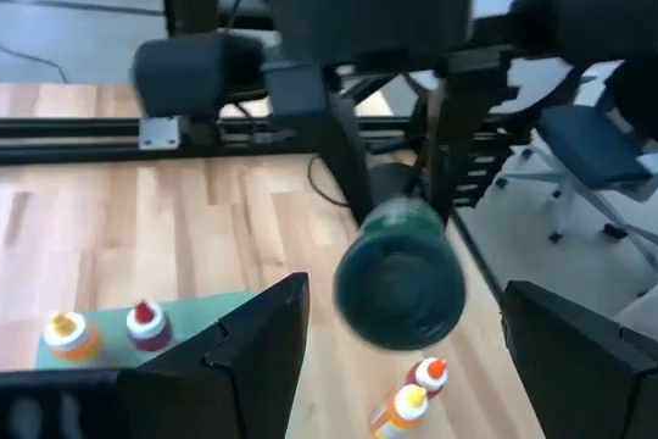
Up/down to aim the fingers at the red bottle at (x=428, y=373) (camera frame):
Down.
TCP to the red bottle at (x=428, y=373) along tool axis:
20.2 cm.
the red-capped bottle at (x=149, y=329) forward offset from fingertips along the gripper's axis:
18.9 cm.
the red-capped bottle at (x=149, y=329) height off gripper centerline, wrist view:
14.6 cm down.
the red-capped bottle at (x=149, y=329) side relative to gripper (left/right):
Left.
the red bottle at (x=428, y=373) L-R distance from jaws:
4.0 cm right.
